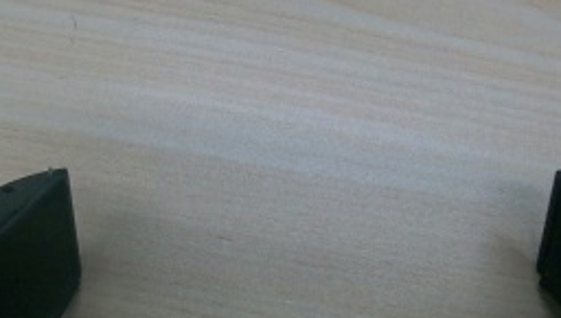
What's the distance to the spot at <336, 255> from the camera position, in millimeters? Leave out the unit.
126

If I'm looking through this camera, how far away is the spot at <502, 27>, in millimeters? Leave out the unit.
167

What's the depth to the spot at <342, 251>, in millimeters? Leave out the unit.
127

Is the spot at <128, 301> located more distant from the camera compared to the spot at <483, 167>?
Nope.

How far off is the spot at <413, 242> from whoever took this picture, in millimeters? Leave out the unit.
128

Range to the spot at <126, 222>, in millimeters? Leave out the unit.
129

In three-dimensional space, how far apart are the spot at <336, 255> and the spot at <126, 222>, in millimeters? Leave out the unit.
58

